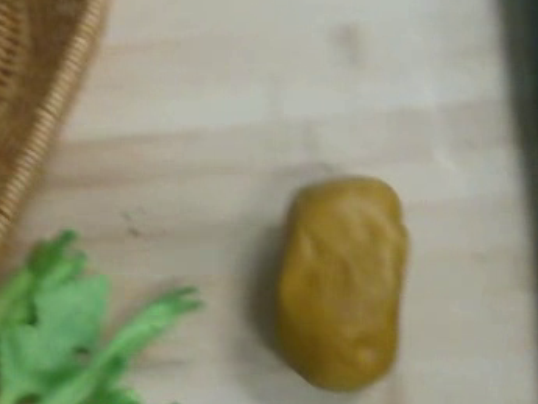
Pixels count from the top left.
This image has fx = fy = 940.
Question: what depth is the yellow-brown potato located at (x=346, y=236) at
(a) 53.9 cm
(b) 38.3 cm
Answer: b

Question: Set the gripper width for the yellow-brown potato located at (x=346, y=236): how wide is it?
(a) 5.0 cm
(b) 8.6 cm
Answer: a

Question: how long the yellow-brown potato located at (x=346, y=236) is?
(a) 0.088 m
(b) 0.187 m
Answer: a

